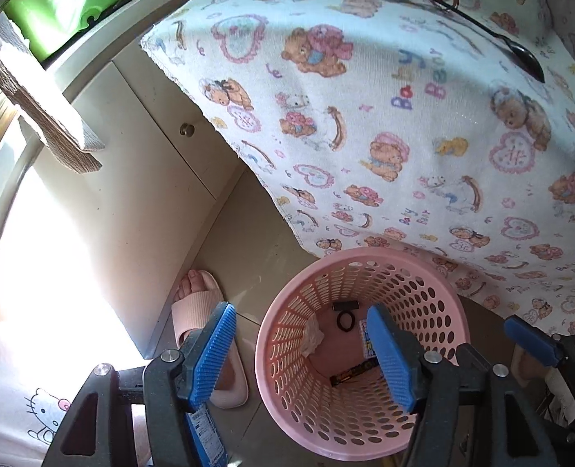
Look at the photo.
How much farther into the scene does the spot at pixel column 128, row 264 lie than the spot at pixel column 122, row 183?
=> around 0.056 meters
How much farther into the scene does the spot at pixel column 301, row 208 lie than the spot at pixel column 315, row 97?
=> around 0.169 meters
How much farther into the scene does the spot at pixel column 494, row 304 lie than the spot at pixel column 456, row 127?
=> around 0.170 meters
